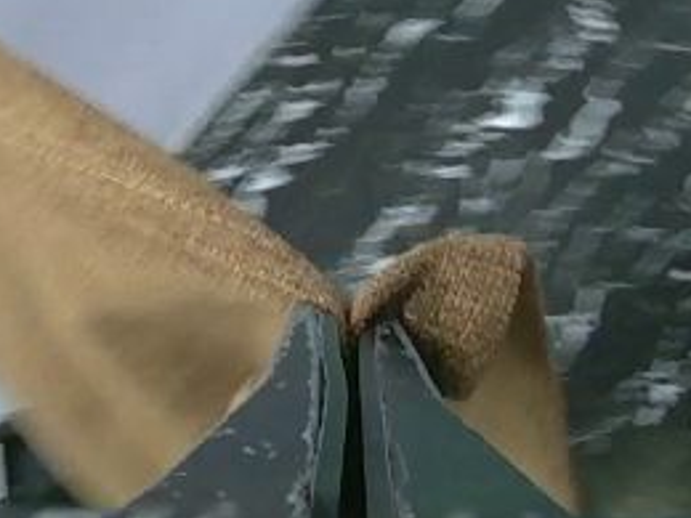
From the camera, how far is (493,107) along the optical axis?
715 millimetres

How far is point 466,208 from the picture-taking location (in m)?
0.69

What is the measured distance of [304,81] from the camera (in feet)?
2.68

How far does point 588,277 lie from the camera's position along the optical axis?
24.82 inches

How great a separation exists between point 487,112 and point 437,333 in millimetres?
594

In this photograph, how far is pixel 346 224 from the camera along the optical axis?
0.74 meters

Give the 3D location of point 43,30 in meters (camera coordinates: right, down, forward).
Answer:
(-0.236, -0.179, 0.808)

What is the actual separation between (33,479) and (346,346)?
50.1cm

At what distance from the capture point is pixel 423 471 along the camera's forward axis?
0.09m

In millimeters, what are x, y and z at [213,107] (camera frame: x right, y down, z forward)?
(-108, -125, 855)

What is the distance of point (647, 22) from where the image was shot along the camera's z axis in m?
0.68

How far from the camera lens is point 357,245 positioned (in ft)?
2.38

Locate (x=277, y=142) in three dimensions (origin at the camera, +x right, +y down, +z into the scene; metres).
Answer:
(-0.052, -0.091, 0.802)

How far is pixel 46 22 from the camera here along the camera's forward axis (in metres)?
0.81
